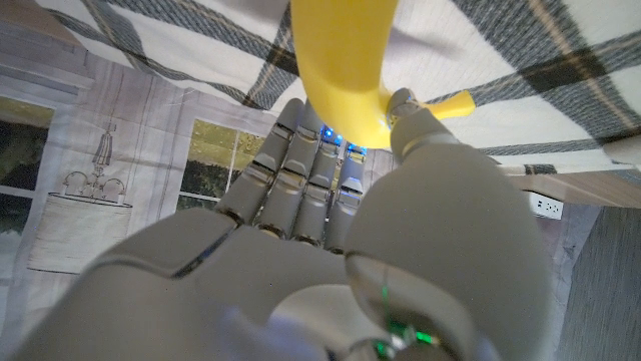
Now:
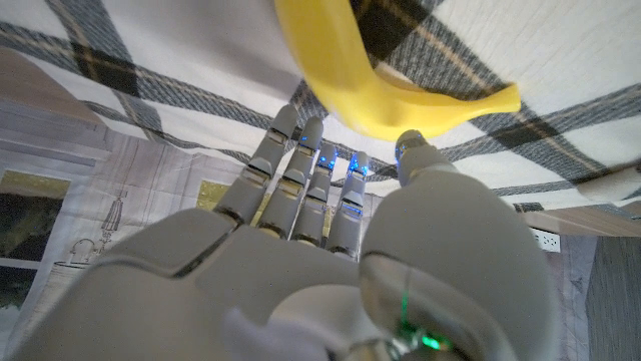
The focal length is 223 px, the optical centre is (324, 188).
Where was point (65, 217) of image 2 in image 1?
[53, 147]
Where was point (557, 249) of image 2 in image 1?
[558, 216]
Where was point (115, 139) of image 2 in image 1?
[97, 66]
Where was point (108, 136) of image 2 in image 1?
[89, 62]
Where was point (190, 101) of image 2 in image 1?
[167, 11]
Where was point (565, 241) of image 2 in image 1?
[568, 209]
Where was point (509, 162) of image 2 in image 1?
[533, 112]
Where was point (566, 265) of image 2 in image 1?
[562, 232]
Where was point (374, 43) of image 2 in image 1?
out of view
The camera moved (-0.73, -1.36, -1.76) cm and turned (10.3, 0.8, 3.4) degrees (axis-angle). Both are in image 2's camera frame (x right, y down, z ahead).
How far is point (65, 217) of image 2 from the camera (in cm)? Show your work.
Same point in image 1: (53, 147)
Lens distortion: small
With the camera's turn undone = (53, 147) rotated by (-10.3, -0.8, -3.4) degrees = (47, 203)
Shift in x = 47 - 65 = -18 px
Pixels from centre = 47 - 324 = -277 px
Depth = (focal length · move right - pixels from centre · move ahead) / shift = (223 · (-0.73) - (-277) · (-1.76)) / (-18) = (-162.79 - 487.52) / (-18) = -650.31 / (-18) = 36.1 cm
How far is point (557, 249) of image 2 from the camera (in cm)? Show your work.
Same point in image 1: (558, 216)
Lens distortion: small
With the camera's turn undone = (558, 216) rotated by (-10.3, -0.8, -3.4) degrees = (562, 243)
Shift in y = 243 - 249 = -6 px, too small to triangulate
Depth ≈ 61.5 cm
